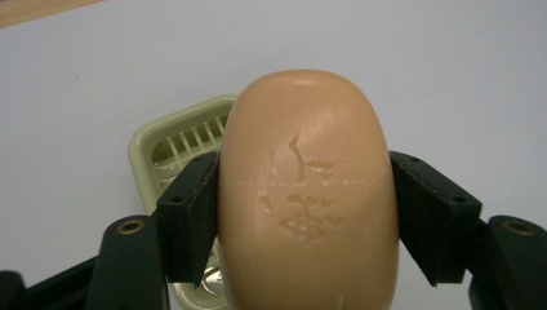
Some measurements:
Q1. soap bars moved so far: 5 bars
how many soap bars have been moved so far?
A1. 5 bars have been moved so far.

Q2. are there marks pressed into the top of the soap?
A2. yes, there are

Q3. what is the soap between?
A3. the soap is between the two gripper fingers.

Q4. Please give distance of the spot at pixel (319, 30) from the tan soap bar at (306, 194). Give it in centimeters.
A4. 23

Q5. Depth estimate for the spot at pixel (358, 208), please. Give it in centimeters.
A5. 7

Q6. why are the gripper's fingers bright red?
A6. they aren't red, the gripper's fingers are black.

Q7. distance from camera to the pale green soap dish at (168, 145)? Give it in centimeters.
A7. 19

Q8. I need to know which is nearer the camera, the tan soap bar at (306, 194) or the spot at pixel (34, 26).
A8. tan soap bar at (306, 194)

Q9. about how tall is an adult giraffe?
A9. an adult giraffe is roughly 4.5 to 5.5 meters tall.

